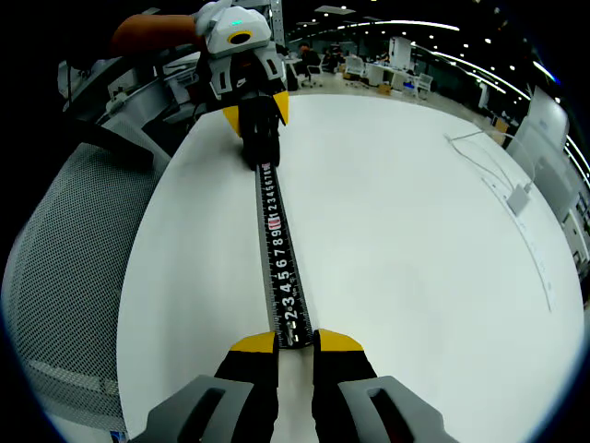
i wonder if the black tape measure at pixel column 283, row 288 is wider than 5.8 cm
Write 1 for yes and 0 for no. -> 0
